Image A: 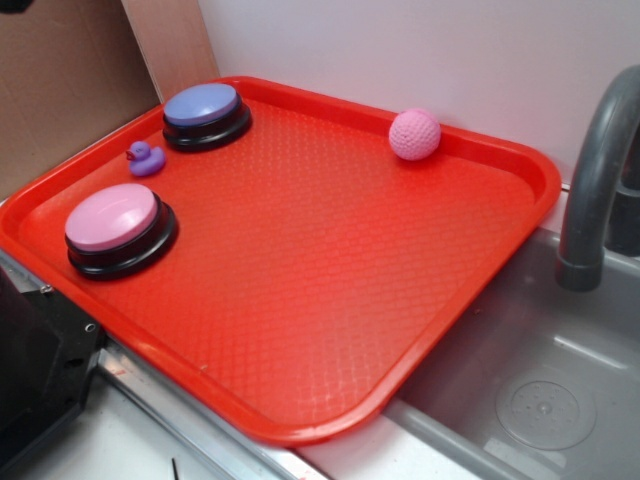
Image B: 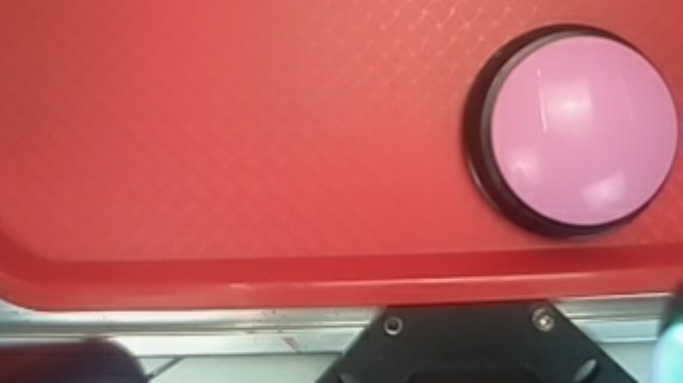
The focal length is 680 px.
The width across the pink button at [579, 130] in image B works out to 2.8 inches.
